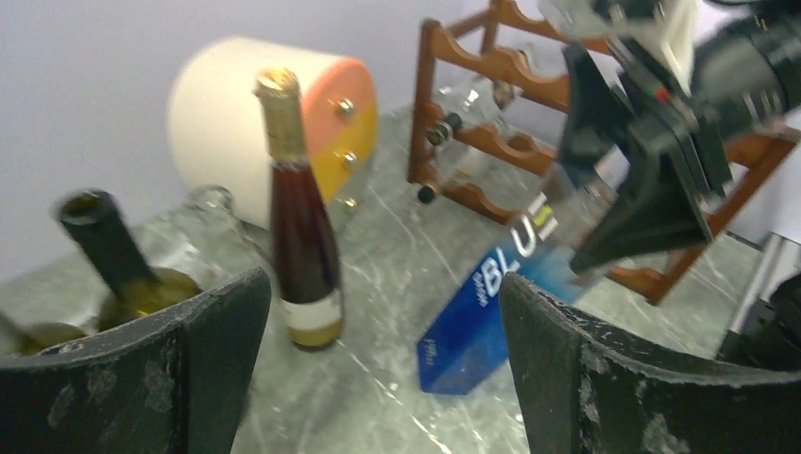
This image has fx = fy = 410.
1. Which side of the fingers is the blue bottle at (463,352) on, and how far over?
Right: 2.5 inches.
2. how far till the fingertips are even with the blue bottle at (463,352)
Around 2.6 inches.
